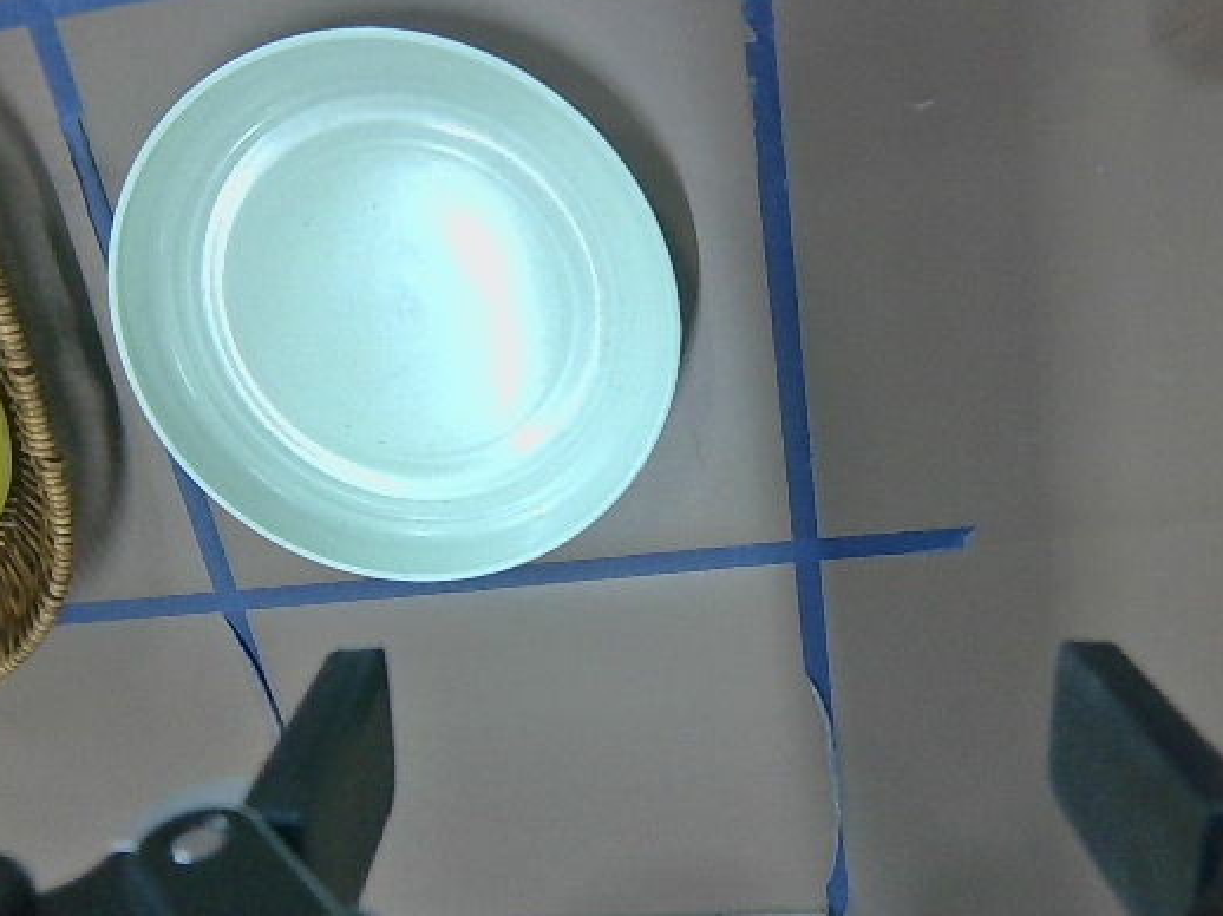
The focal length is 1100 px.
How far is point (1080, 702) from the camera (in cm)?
13.5
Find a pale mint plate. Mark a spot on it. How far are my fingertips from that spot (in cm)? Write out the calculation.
Where the fingertips would meet: at (718, 671), depth ≈ 15.9 cm
Pale mint plate: at (397, 298), depth ≈ 39.1 cm
Forward = object depth - fingertip depth = 39.1 - 15.9 = 23.2 cm
Right of the fingertips ≈ -9.7 cm
Down from the fingertips ≈ -7.6 cm
Straight-line distance = √(forward² + right² + down²) = √(23.2² + (-9.7)² + (-7.6)²) = 26.3 cm
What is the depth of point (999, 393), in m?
0.396
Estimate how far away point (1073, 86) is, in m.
0.353
